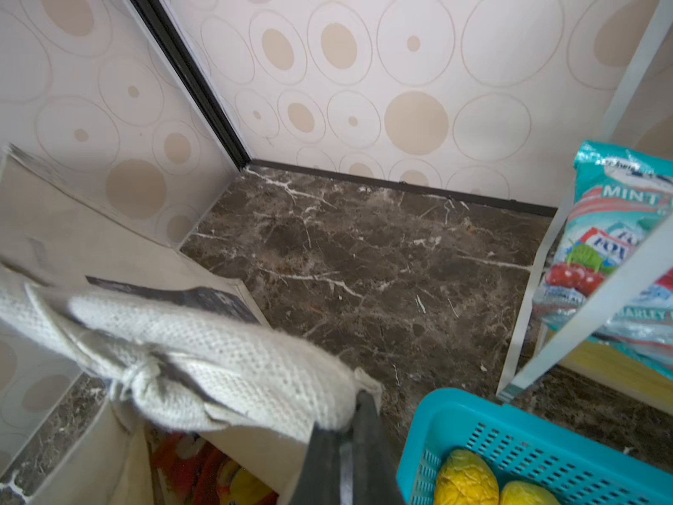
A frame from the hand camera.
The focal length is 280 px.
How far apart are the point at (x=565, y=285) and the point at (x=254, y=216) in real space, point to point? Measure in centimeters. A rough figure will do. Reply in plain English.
Best guess: 51 cm.
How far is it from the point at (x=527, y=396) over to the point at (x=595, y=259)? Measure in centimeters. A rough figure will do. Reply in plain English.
It's about 20 cm.
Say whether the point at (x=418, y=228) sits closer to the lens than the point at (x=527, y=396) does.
No
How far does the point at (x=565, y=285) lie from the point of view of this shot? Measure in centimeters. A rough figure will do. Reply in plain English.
Looks like 18 cm.
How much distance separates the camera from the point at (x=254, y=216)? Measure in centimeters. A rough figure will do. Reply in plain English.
I'd say 57 cm.
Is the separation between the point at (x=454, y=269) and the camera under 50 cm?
Yes
